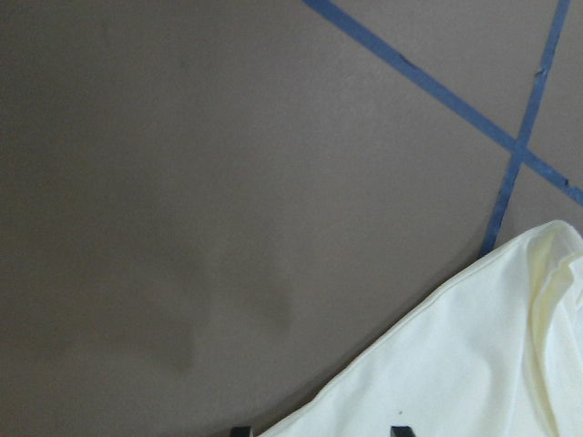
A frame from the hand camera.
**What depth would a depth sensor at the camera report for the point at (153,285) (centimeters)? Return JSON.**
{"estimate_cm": 18.3}

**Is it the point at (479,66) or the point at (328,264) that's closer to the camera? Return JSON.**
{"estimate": "point at (328,264)"}

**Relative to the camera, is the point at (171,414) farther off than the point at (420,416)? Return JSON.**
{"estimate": false}

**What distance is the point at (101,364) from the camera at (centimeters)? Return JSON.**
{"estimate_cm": 17.5}

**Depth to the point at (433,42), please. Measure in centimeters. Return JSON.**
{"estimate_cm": 24.6}

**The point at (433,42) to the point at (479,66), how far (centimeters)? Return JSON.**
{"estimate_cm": 3.7}

